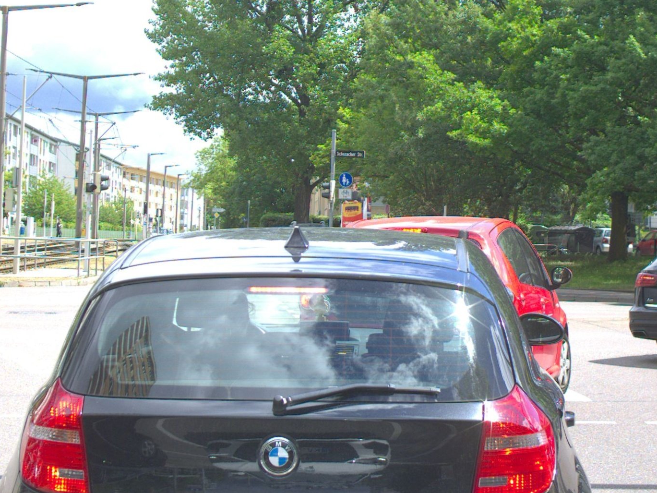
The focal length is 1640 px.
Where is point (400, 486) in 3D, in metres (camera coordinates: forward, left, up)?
(4.11, -0.18, -0.59)

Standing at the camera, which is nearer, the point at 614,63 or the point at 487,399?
the point at 487,399

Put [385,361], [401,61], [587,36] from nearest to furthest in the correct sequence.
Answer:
[385,361], [587,36], [401,61]

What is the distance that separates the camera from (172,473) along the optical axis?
163 inches

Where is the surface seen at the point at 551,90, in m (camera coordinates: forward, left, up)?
(43.93, -5.94, 4.14)

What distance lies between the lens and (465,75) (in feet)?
148

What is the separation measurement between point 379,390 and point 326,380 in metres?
0.33

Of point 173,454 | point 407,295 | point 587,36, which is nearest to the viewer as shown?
point 173,454

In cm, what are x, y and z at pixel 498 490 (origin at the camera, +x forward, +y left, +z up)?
(425, -44, -62)

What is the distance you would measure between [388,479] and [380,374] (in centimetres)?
85

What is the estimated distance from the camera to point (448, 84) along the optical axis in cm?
4485

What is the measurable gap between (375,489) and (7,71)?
60.3m

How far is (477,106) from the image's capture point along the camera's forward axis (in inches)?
1766

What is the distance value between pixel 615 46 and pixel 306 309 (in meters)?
39.1

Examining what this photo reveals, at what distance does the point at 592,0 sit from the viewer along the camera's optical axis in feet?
149

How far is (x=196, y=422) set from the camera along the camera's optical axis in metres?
4.26

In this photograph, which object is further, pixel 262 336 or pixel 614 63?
pixel 614 63

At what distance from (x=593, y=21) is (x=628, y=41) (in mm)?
1303

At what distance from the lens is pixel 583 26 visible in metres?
44.7

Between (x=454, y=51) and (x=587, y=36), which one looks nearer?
(x=587, y=36)

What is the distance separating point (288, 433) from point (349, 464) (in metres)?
0.18

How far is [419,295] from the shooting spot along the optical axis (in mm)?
4395

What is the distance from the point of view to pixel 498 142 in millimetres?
43575
